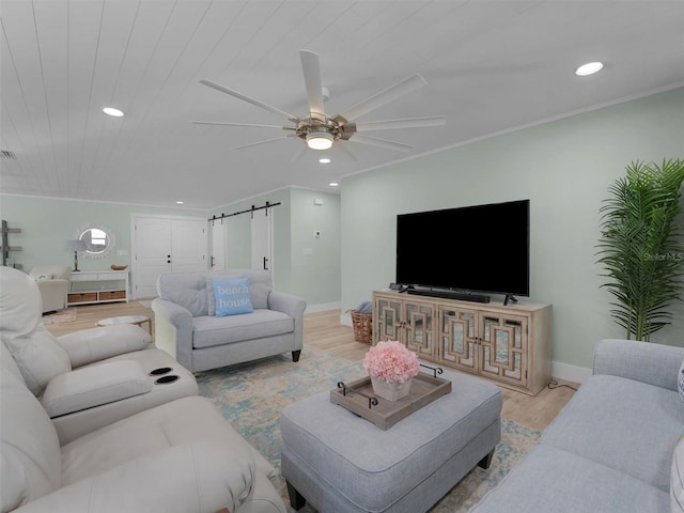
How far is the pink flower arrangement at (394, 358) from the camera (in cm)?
151.9
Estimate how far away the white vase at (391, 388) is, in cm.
155.8
